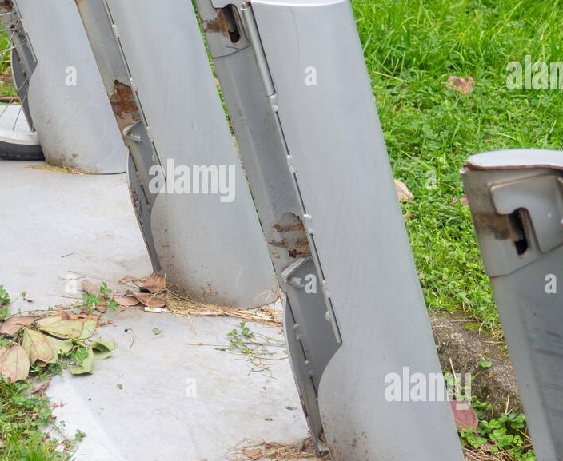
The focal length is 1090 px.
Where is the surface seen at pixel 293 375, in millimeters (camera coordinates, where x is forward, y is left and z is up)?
(2683, -27, -353)

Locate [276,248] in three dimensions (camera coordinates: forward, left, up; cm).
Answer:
(232, 1, -4)

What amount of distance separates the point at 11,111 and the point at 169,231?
4.80 feet

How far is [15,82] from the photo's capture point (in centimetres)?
387

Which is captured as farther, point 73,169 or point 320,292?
point 73,169

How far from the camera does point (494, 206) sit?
5.11 feet

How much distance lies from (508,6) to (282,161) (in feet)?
10.8

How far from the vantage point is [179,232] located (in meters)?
2.99

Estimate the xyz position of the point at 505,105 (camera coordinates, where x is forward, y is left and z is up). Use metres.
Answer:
(4.38, -0.88, 0.49)

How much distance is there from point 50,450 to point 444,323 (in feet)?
3.98

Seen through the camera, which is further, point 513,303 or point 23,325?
point 23,325

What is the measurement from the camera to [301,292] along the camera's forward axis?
232cm

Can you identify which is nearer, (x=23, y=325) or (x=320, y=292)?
(x=320, y=292)

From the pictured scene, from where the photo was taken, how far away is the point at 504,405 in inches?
113

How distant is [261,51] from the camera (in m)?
2.09

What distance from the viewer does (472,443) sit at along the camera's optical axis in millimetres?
2721

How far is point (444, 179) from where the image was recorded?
3.91 m

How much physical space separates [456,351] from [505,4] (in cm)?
279

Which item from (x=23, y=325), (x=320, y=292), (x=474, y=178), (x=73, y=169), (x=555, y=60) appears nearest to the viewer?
(x=474, y=178)

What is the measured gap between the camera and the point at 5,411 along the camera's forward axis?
255 centimetres

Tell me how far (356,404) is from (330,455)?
201 mm

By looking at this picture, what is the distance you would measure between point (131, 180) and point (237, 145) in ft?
2.43

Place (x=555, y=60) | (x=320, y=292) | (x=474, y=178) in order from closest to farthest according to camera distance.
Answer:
(x=474, y=178)
(x=320, y=292)
(x=555, y=60)
